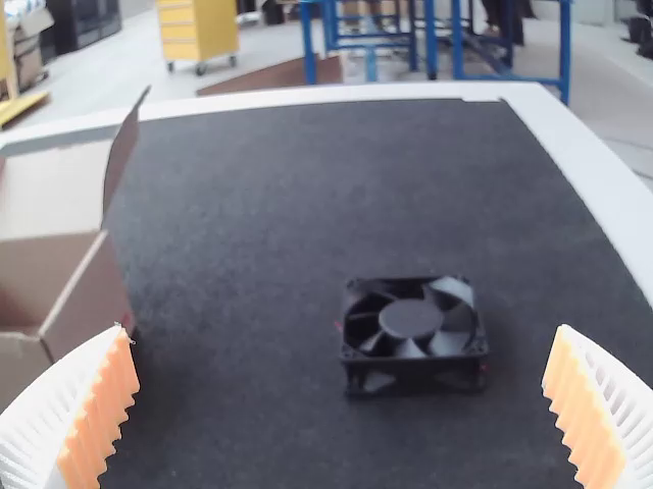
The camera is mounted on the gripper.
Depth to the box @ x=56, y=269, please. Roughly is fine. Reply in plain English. Looking through the camera, the box @ x=56, y=269 is about 0.40 meters away.
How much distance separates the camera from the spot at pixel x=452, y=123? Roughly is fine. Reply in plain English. From where the picture was taken, the spot at pixel x=452, y=123 is about 0.80 meters away.
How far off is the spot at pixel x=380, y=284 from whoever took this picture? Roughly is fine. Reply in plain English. The spot at pixel x=380, y=284 has a depth from the camera of 0.41 meters.
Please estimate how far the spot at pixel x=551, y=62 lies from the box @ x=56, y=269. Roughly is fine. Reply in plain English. Between the spot at pixel x=551, y=62 and the box @ x=56, y=269, the distance is 4.43 meters.
